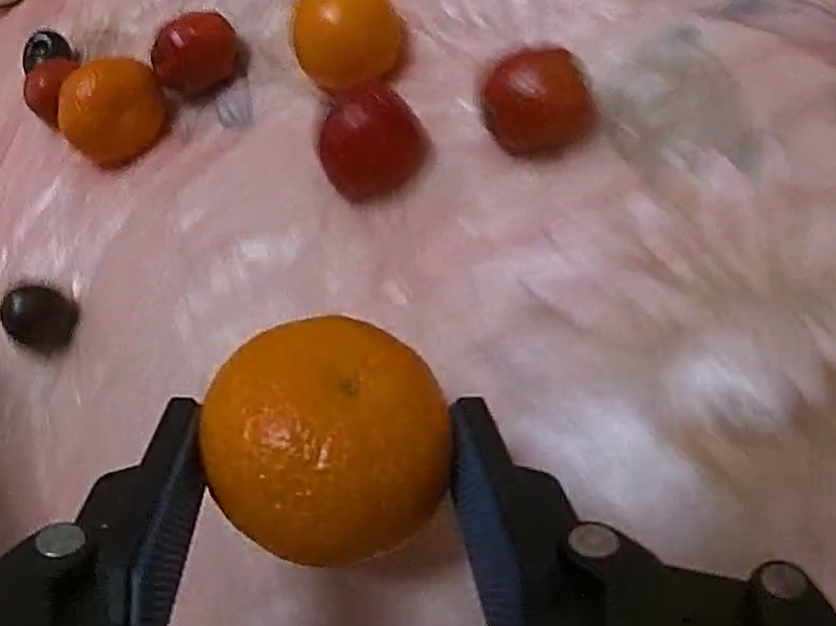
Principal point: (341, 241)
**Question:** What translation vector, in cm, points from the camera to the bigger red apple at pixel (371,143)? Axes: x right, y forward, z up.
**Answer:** (1.3, 18.9, 2.8)

